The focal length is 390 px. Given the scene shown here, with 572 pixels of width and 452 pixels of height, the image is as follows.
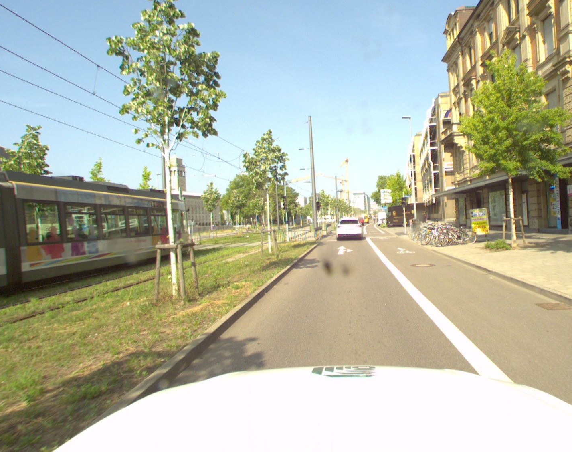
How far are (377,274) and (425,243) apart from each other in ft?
33.6

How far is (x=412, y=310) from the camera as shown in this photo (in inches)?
244

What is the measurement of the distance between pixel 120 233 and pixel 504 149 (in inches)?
590

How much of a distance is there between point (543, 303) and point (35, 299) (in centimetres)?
1093

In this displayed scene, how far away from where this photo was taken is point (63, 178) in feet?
44.7

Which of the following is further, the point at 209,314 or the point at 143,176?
the point at 143,176

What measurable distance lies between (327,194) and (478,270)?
132ft

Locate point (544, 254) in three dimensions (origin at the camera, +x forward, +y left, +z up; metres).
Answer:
(10.94, -7.94, -0.87)

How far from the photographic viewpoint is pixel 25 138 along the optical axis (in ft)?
61.8

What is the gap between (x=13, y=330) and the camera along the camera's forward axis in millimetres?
7049

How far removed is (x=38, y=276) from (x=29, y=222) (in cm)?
153

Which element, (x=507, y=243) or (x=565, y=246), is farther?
(x=507, y=243)

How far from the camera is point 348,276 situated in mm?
10060

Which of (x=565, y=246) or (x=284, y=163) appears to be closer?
(x=565, y=246)

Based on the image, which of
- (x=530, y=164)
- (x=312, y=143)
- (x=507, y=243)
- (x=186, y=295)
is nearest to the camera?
(x=186, y=295)

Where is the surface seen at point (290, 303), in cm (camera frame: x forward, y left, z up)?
(710, -15, -139)

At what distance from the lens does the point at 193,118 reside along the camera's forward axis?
7930mm

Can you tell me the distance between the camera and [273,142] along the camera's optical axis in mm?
17950

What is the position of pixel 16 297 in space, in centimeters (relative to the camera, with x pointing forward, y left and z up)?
(1085, 663, -177)

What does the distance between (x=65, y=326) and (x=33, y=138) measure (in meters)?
15.2

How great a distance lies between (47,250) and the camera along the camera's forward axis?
40.7 ft

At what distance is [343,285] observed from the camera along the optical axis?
8.70 metres

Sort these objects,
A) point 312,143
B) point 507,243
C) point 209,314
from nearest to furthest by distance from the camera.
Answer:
1. point 209,314
2. point 507,243
3. point 312,143
